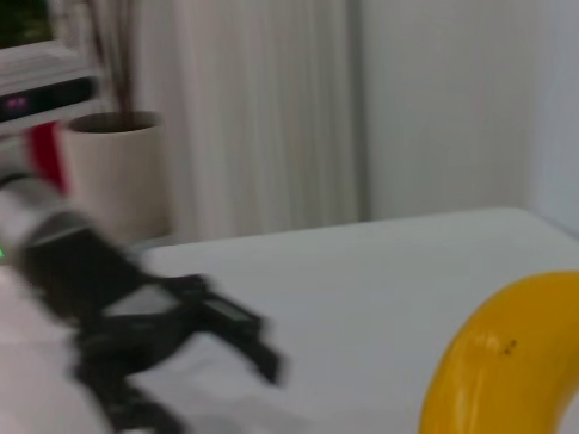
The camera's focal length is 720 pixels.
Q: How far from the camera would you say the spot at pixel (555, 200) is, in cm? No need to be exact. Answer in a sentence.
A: The range from the camera to the spot at pixel (555, 200) is 74 centimeters.
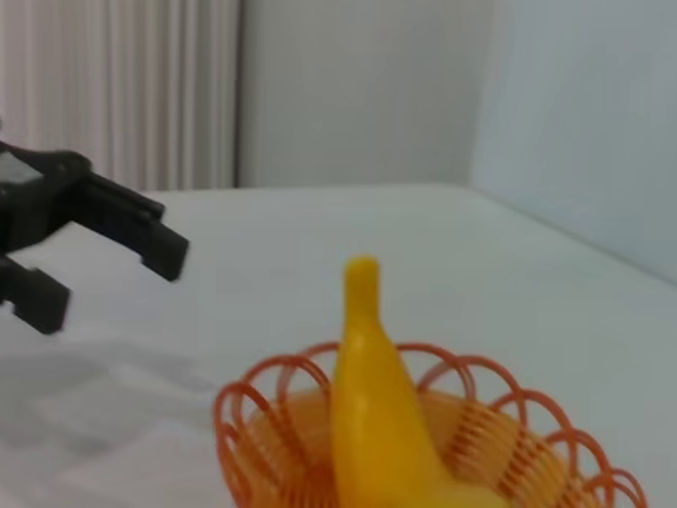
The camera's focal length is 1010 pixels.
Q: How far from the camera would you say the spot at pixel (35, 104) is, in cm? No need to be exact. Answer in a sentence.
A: The range from the camera to the spot at pixel (35, 104) is 180 centimeters.
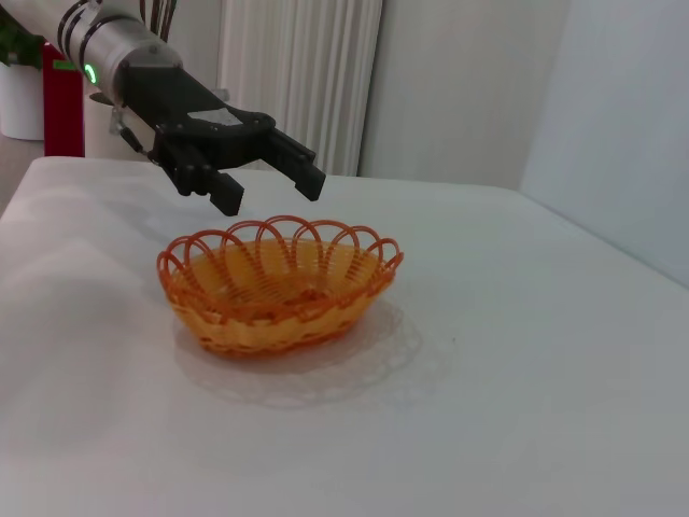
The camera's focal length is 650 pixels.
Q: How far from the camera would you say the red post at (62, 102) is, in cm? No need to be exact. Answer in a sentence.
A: The range from the camera to the red post at (62, 102) is 295 centimeters.
